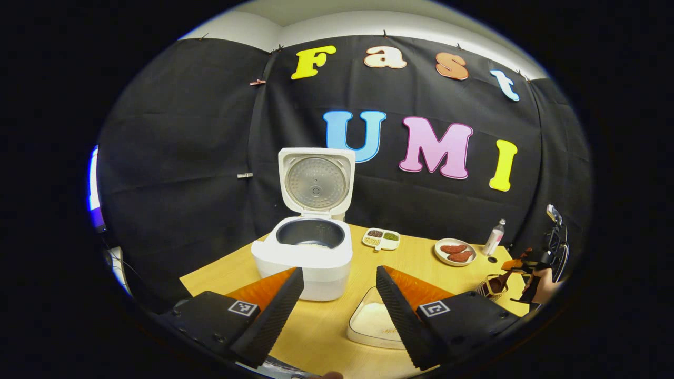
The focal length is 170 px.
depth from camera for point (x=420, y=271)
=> 48.7 centimeters
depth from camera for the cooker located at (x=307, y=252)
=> 31.9 centimeters
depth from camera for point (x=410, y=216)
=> 77.0 centimeters
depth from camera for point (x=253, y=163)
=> 96.1 centimeters
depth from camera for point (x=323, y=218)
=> 57.2 centimeters
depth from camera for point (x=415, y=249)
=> 63.0 centimeters
